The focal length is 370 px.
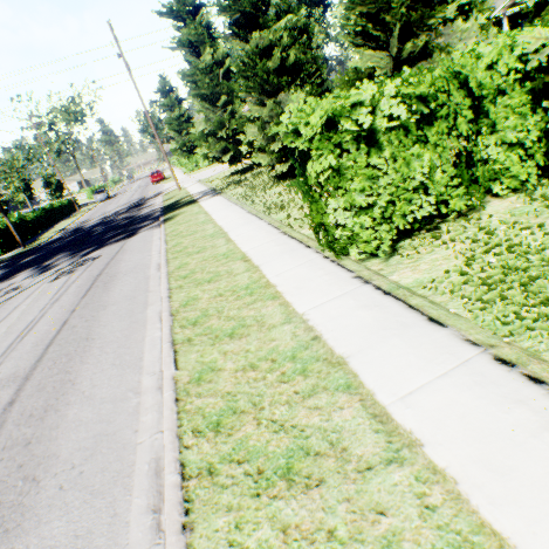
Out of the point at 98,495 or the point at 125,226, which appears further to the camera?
the point at 125,226

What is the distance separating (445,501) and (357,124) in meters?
5.03

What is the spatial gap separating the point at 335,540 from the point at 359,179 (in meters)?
4.72

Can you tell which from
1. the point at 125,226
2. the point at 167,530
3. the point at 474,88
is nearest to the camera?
the point at 167,530

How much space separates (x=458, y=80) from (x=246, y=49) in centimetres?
1137

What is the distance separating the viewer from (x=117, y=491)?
3.85 metres

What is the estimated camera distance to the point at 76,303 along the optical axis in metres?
10.3

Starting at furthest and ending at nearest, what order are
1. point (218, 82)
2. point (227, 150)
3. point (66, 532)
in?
point (227, 150) > point (218, 82) > point (66, 532)

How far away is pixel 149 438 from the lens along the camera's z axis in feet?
14.4

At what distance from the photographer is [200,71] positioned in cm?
2284

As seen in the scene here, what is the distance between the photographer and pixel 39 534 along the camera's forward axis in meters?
3.70

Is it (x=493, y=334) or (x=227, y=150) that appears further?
(x=227, y=150)

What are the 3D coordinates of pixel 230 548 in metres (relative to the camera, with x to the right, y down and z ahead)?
(-0.32, 1.98, 2.83)

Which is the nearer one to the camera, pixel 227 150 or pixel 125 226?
pixel 125 226

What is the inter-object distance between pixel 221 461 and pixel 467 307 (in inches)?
129

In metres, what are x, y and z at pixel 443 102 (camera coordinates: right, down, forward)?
(2.91, -2.98, 6.26)

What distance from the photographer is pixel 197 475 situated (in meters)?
3.52

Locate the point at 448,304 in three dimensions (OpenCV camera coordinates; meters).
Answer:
(2.19, 0.37, 4.69)

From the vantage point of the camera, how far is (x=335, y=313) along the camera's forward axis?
524 centimetres

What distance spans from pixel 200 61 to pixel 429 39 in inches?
654

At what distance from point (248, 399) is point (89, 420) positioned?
94.5 inches

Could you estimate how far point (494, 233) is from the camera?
5.86m

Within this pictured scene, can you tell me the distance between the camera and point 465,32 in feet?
36.1
